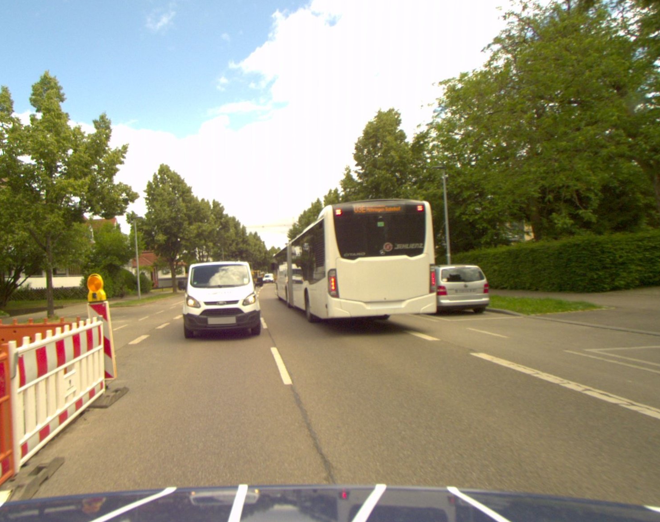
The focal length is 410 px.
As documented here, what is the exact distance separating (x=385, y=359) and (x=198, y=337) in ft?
18.0

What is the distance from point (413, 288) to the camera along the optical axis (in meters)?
8.83

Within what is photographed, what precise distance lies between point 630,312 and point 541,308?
1.93 meters

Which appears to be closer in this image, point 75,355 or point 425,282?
point 75,355

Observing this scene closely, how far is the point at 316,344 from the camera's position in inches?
378

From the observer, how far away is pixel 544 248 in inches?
790

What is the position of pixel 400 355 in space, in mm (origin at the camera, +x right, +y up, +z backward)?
(1247, -1822, -8183)

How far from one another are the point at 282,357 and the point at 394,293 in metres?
2.64

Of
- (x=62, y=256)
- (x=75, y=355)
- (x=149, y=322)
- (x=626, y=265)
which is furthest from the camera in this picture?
(x=62, y=256)

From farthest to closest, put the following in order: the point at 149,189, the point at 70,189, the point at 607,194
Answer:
the point at 149,189
the point at 607,194
the point at 70,189

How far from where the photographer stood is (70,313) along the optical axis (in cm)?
1911

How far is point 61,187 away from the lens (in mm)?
12481

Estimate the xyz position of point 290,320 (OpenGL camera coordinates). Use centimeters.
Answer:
(-149, -208, -1420)

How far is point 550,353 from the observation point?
8.35m

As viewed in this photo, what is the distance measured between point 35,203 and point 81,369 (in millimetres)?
15088

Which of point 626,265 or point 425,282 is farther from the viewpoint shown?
point 626,265

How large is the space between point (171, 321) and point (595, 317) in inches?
515

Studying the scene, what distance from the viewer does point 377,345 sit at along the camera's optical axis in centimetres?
929

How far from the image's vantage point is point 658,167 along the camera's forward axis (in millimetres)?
19104

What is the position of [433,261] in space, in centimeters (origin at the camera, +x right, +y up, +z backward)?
(198, -4, -901)

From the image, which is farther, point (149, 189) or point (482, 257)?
point (149, 189)

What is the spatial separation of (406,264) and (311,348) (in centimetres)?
265

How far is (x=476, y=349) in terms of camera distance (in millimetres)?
8692
